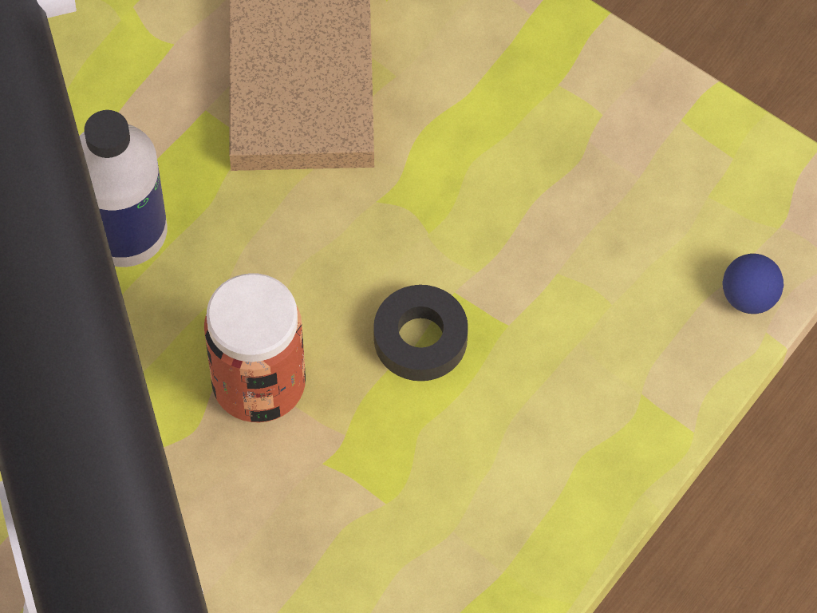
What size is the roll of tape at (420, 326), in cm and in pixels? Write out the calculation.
Real span ≈ 6.9 cm
Opposite edges: (420, 285), (420, 381)
Span in the image = 381 − 285 = 96 px
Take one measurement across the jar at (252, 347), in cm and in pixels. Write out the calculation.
Real span ≈ 6.4 cm
Opposite edges: (208, 353), (303, 341)
Span in the image = √((303 − 208)² + (353 − 341)²) = 96 px
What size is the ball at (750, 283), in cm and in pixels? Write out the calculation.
Real span ≈ 4.2 cm
Opposite edges: (723, 283), (783, 283)
Span in the image = 783 − 723 = 60 px
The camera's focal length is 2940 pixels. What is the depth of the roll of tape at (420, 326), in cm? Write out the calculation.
Distance = focal length × real span ÷ span in the image = 2940 × 6.9 ÷ 96 = 211.3 cm
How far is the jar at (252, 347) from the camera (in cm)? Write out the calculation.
Distance = focal length × real span ÷ span in the image = 2940 × 6.4 ÷ 96 = 196.0 cm
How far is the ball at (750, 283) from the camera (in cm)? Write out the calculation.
Distance = focal length × real span ÷ span in the image = 2940 × 4.2 ÷ 60 = 205.8 cm
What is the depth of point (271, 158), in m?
2.118
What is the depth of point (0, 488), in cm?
180.0
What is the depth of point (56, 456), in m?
1.251
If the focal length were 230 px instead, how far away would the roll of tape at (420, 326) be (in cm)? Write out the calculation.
Distance = focal length × real span ÷ span in the image = 230 × 6.9 ÷ 96 = 16.5 cm
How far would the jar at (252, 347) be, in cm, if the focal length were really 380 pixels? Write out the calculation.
Distance = focal length × real span ÷ span in the image = 380 × 6.4 ÷ 96 = 25.3 cm
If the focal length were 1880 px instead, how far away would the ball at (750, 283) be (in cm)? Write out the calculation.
Distance = focal length × real span ÷ span in the image = 1880 × 4.2 ÷ 60 = 131.6 cm
